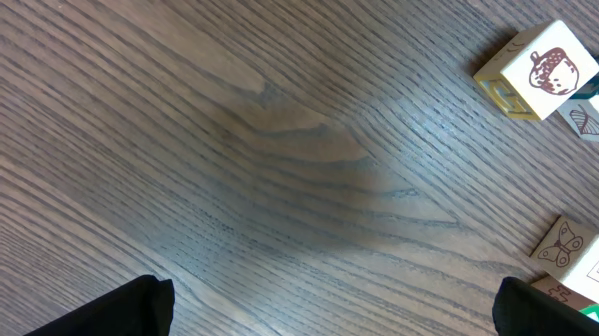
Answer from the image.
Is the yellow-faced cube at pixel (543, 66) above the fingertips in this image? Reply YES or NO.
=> YES.
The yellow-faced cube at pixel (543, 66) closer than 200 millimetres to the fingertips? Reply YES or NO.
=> YES.
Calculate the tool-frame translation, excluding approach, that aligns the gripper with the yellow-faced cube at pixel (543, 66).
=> 96 millimetres right; 56 millimetres up.
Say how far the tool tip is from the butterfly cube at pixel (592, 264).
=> 149 millimetres.
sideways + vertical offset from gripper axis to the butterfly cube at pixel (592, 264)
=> 135 millimetres right; 35 millimetres down.
